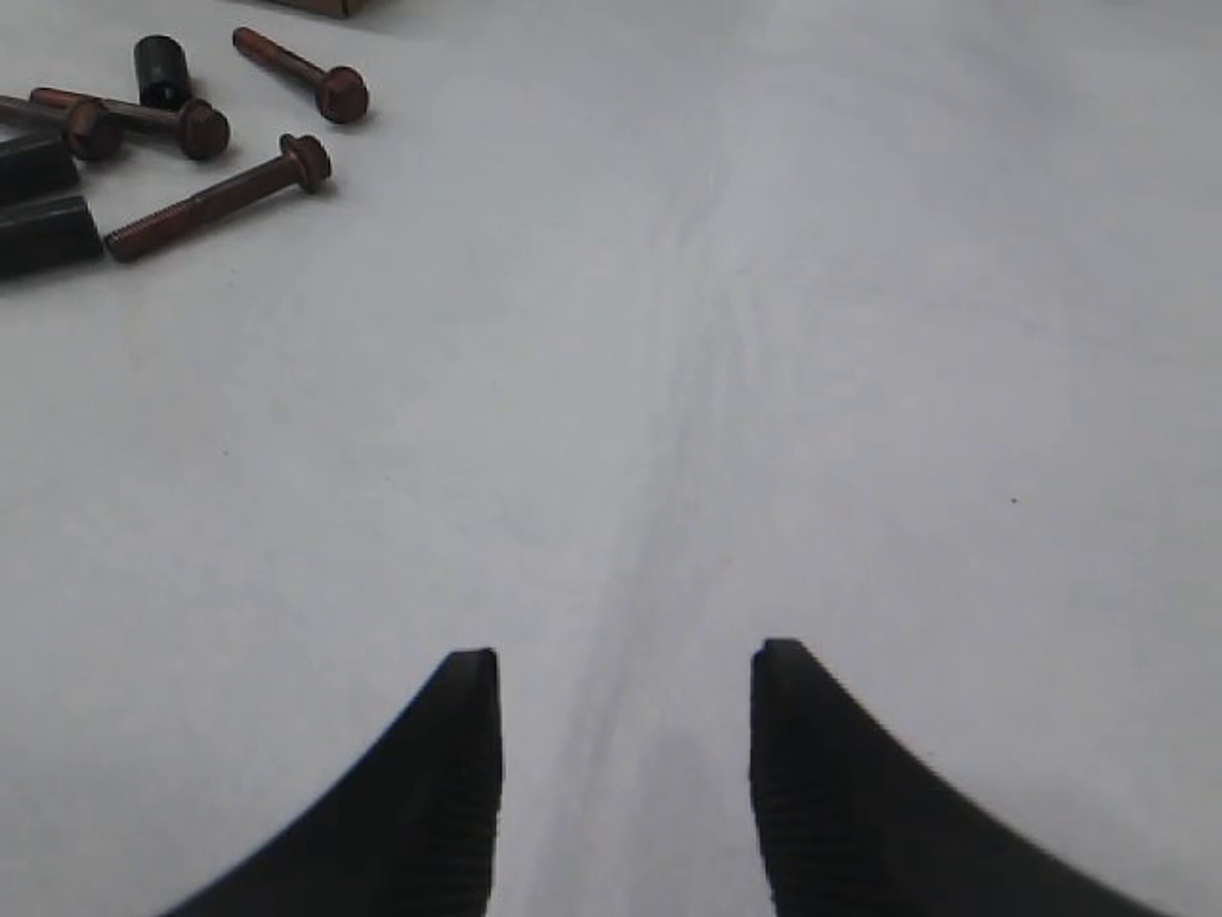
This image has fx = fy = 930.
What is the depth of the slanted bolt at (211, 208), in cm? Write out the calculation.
Physical span: about 7.4 cm
Edge pixels: (115, 257), (325, 152)
Span in pixels = sqrt((325 - 115)^2 + (257 - 152)^2) = 235 px
Depth = focal length * physical span / span in pixels = 930 * 7.4 / 235 = 29.3 cm
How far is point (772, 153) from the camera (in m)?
0.367
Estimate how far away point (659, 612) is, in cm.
23.3
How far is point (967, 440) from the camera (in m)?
0.280
